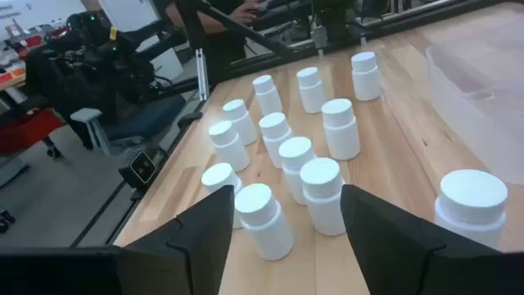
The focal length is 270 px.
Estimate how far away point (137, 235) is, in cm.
35.6
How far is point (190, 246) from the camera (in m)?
0.060
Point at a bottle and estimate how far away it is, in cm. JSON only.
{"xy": [266, 225], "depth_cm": 23.3}
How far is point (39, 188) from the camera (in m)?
2.726
